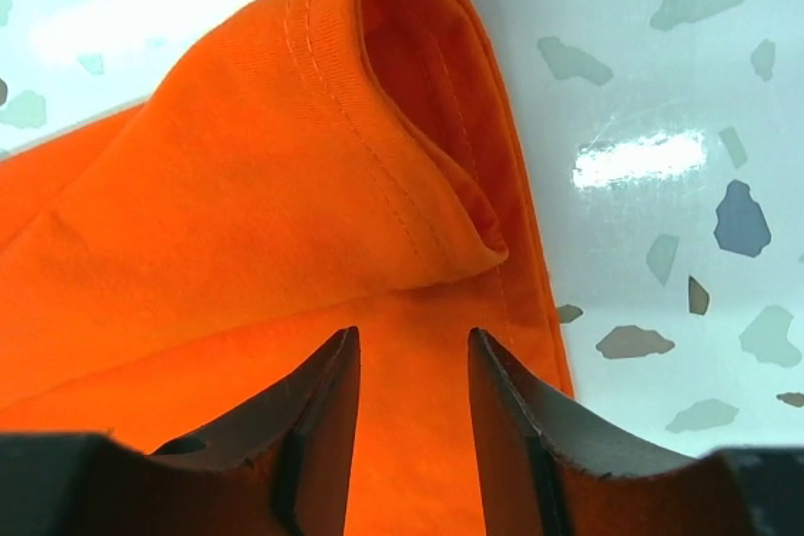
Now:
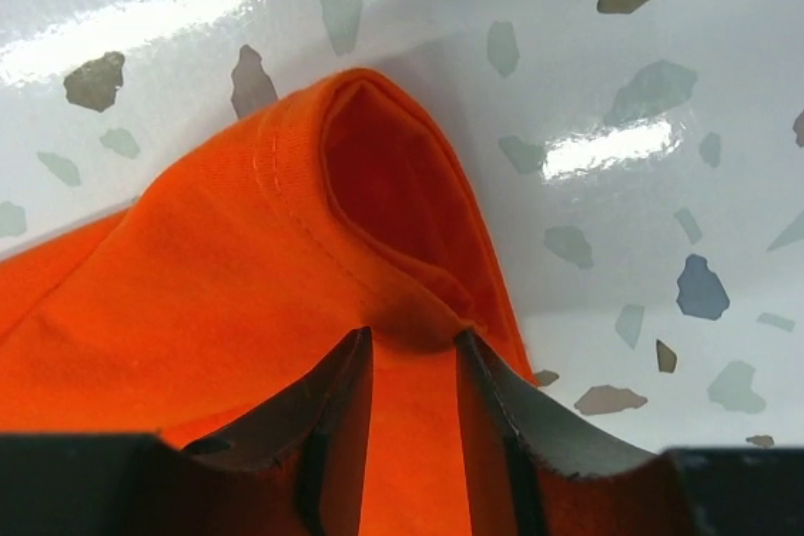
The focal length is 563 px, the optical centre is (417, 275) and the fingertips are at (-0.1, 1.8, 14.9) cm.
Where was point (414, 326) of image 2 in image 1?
[436, 241]
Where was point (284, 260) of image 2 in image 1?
[305, 160]
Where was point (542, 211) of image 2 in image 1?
[577, 124]
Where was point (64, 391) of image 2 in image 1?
[73, 293]
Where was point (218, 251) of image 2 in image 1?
[239, 146]
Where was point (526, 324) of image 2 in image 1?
[552, 251]
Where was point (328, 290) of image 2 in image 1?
[350, 194]
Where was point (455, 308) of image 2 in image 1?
[478, 226]
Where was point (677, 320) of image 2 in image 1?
[713, 255]
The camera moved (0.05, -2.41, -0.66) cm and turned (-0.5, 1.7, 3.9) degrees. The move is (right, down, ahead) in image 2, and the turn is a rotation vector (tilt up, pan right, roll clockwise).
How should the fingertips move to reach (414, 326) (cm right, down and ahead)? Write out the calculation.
In image 1: (436, 241)
Lens distortion: small
Without the rotation = (436, 241) rotated by (0.5, -1.7, -3.9) degrees = (417, 235)
Shift in y = 235 - 326 = -91 px
Pixels from centre = 235 - 275 = -40 px
Depth = (focal length * move down - pixels from centre * move ahead) / shift = (563 * (-2.41) - (-40) * (-0.66)) / (-91) = (-1356.83 - 26.4) / (-91) = -1383.23 / (-91) = 15.2 cm
Right of the camera = (x - centre x) * depth / focal length = (414 - 417) * 15.2 / 563 = -0.1 cm
Down from the camera = (y - centre y) * depth / focal length = (326 - 275) * 15.2 / 563 = 1.4 cm
From the fingertips = (right, down, depth) - fingertips = (-0.1, 1.4, 15.2) - (-0.1, 1.8, 14.9) = (0.0, -0.4, 0.3) cm
Between the fingers? maybe
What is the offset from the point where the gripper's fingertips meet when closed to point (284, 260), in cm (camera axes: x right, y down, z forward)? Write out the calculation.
In image 1: (305, 160)
Lens distortion: small
Without the rotation = (305, 160) rotated by (0.5, -1.7, -3.9) degrees = (280, 163)
Shift in y = 163 - 260 = -97 px
Pixels from centre = 163 - 275 = -112 px
Depth = (focal length * move down - pixels from centre * move ahead) / shift = (563 * (-2.41) - (-112) * (-0.66)) / (-97) = (-1356.83 - 73.92) / (-97) = -1430.75 / (-97) = 14.8 cm
Right of the camera = (x - centre x) * depth / focal length = (284 - 417) * 14.8 / 563 = -3.5 cm
Down from the camera = (y - centre y) * depth / focal length = (260 - 275) * 14.8 / 563 = -0.4 cm
From the fingertips = (right, down, depth) - fingertips = (-3.5, -0.4, 14.8) - (-0.1, 1.8, 14.9) = (-3.4, -2.2, -0.1) cm
Between the fingers? no
